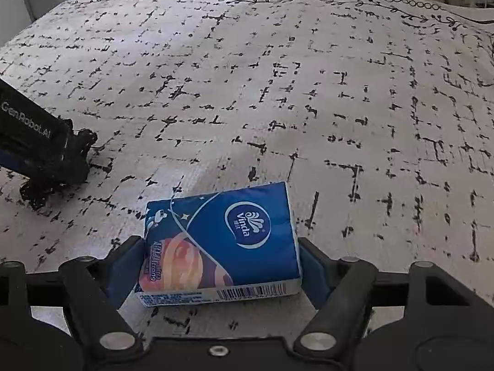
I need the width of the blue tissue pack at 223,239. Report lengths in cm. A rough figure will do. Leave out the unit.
6
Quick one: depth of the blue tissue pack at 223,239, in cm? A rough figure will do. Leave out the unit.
13
